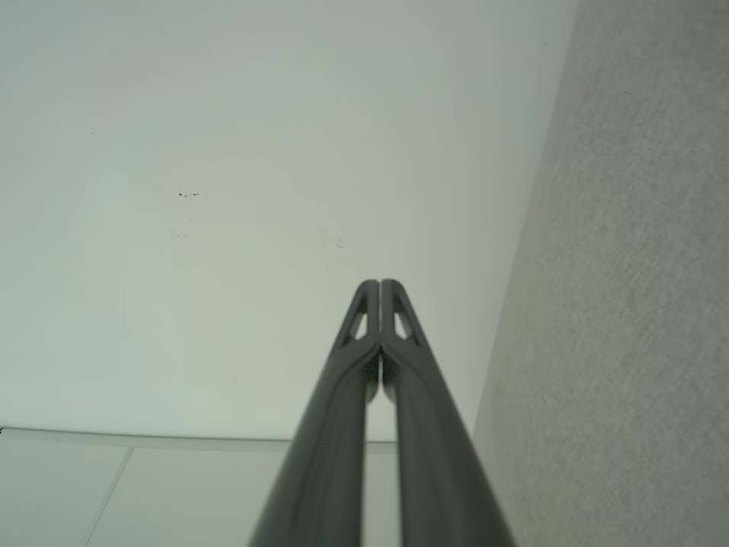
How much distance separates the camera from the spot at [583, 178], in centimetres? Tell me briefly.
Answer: Looks like 25.6 centimetres.
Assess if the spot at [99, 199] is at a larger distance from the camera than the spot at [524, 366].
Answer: Yes.
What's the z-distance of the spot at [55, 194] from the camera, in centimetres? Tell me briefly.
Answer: I'd say 64.3 centimetres.
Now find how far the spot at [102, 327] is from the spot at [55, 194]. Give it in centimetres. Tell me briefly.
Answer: Roughly 32.5 centimetres in a straight line.
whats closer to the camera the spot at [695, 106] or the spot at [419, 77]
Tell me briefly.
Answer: That's the spot at [695, 106].
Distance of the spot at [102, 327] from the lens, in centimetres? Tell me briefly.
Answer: Approximately 83.3 centimetres.
